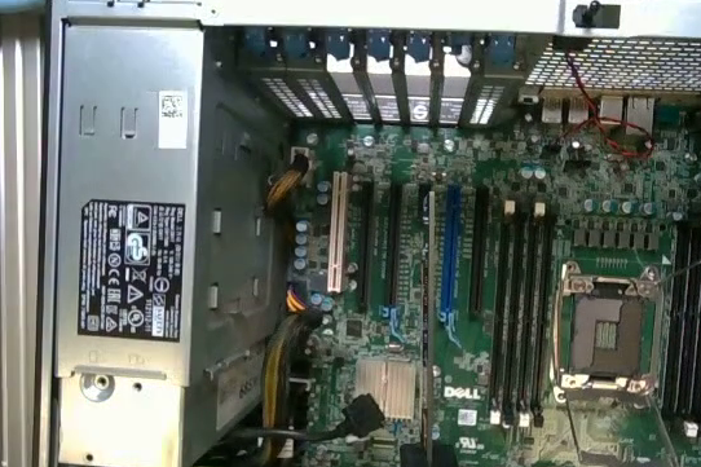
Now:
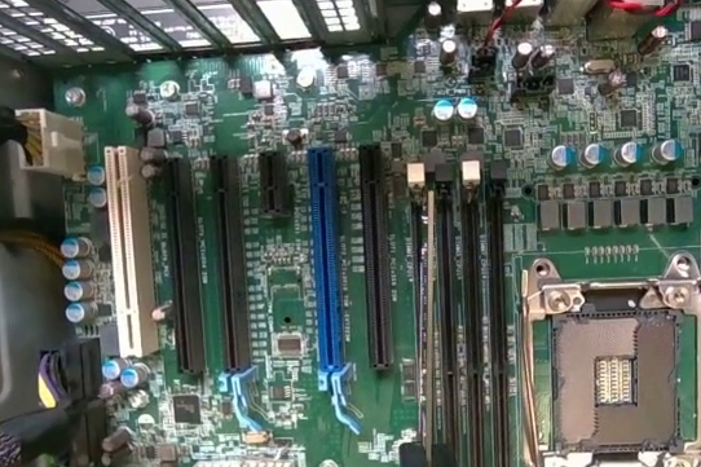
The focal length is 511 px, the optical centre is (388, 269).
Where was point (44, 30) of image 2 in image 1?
[322, 108]
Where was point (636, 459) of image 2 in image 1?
[614, 381]
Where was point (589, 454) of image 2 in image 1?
[587, 375]
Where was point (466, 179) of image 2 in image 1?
[536, 212]
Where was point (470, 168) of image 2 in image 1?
[539, 207]
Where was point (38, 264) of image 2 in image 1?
[282, 233]
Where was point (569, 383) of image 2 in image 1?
[580, 334]
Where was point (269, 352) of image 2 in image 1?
[408, 299]
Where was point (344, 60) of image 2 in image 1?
[472, 137]
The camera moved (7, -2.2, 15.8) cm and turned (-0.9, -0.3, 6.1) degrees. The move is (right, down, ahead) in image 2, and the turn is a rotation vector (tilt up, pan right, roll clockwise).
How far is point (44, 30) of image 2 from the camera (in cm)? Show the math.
Same point in image 1: (322, 108)
Lens distortion: small
Corrected for the turn = (322, 108) rotated by (0.9, 0.3, -6.1) degrees = (307, 107)
Shift in x = 307 - 44 = 263 px
Pixels from centre = 307 - 388 = -81 px
Depth = (focal length × move right - pixels from centre × move ahead) / shift = (511 × 7 - (-81) × 15.8) / 263 = (3577 - (-1279.8)) / 263 = 4856.8 / 263 = 18.5 cm
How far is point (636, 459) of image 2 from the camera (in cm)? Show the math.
Same point in image 1: (614, 381)
Lens distortion: small
Corrected for the turn = (614, 381) rotated by (0.9, 0.3, -6.1) degrees = (627, 348)
Shift in y = 348 - 459 = -111 px
Pixels from centre = 348 - 269 = 79 px
Depth = (focal length × move down - pixels from centre × move ahead) / shift = (511 × (-2.2) - 79 × 15.8) / (-111) = (-1124.2 - 1248.2) / (-111) = -2372.4 / (-111) = 21.4 cm
